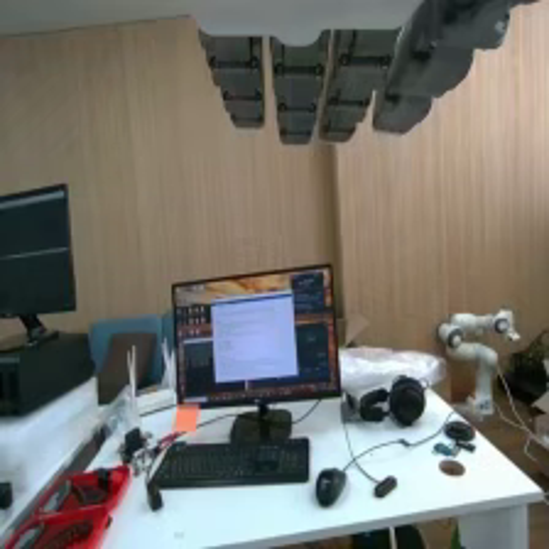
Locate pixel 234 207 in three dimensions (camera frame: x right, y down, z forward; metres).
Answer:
(-0.353, -0.402, 2.714)

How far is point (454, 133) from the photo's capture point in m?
2.655

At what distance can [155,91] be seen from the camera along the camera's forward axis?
2656 mm

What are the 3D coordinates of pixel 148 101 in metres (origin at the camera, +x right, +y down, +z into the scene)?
(-1.030, -1.028, 2.655)

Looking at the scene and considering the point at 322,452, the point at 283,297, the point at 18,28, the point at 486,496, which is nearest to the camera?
the point at 486,496

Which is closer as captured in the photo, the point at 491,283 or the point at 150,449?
the point at 150,449

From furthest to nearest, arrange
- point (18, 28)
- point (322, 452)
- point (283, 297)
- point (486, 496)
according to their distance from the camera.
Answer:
point (18, 28)
point (283, 297)
point (322, 452)
point (486, 496)

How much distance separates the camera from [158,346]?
2416 millimetres

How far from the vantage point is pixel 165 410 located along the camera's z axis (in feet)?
4.335

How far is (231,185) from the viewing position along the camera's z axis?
270.7cm

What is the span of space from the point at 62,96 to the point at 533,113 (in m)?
3.773

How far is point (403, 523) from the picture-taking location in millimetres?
733

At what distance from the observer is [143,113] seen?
8.708 feet

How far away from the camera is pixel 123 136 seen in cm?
265.1

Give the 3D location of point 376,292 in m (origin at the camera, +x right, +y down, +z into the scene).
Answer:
(0.769, 0.116, 2.627)

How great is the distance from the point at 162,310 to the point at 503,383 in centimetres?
283.4

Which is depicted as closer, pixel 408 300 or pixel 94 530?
pixel 94 530

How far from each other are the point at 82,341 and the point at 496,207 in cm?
295.4

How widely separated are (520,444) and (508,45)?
231.7cm

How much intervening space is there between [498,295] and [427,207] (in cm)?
82.7

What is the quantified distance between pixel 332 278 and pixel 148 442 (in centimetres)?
73.3

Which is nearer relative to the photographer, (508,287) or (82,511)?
(82,511)

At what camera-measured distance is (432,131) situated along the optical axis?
8.633 feet
